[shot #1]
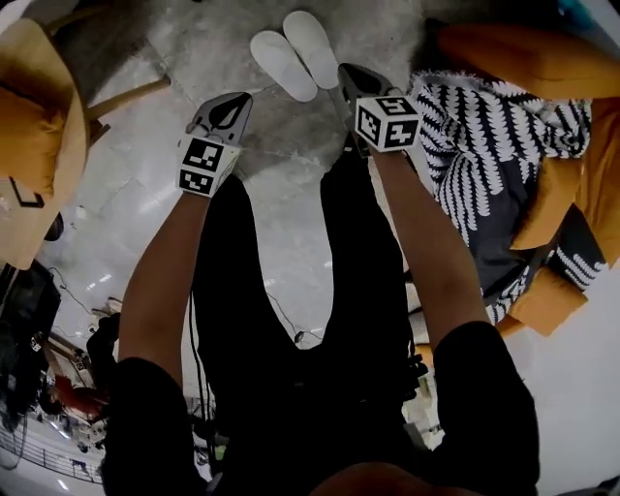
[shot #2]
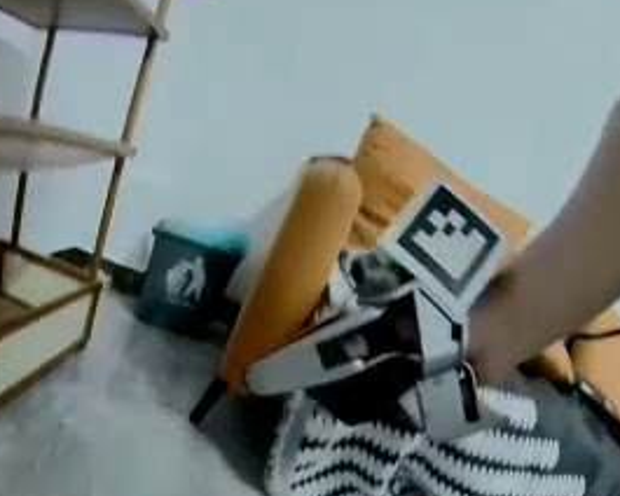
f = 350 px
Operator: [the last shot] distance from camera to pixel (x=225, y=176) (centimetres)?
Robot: 114.3 centimeters
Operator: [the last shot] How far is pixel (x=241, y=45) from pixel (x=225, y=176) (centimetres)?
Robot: 42.0 centimeters
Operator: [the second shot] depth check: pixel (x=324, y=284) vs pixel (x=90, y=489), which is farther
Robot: pixel (x=324, y=284)
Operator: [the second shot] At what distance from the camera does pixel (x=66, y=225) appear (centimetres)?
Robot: 99.1 centimeters
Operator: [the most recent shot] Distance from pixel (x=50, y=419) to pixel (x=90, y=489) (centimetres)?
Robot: 16.6 centimeters
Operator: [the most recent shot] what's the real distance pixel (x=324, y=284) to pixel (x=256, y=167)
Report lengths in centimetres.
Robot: 67.7 centimeters
